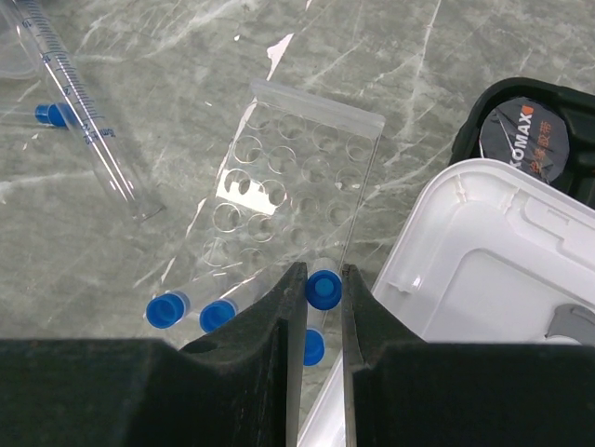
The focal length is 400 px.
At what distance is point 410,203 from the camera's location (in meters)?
0.246

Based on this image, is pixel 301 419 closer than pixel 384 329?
No

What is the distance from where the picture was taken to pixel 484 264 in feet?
0.664

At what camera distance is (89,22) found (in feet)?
0.849

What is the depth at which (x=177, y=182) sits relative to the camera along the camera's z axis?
254mm

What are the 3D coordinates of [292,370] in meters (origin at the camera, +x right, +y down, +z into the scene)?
(-0.001, 0.034, 0.094)

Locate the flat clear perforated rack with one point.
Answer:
(297, 177)

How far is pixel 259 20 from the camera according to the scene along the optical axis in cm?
25.3

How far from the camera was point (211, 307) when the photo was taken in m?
0.162

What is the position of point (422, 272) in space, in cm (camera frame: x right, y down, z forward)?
(6.4, 2.5, 20.1)

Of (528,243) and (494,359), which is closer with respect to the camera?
(494,359)

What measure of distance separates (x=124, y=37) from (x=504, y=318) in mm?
276

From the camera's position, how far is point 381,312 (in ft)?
0.307

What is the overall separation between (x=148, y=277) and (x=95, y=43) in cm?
14.7

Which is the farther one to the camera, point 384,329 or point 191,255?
point 191,255

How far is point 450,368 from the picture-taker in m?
0.031

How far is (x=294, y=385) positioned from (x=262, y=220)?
156 millimetres

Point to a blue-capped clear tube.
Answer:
[323, 290]

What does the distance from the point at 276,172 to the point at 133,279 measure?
0.108 metres
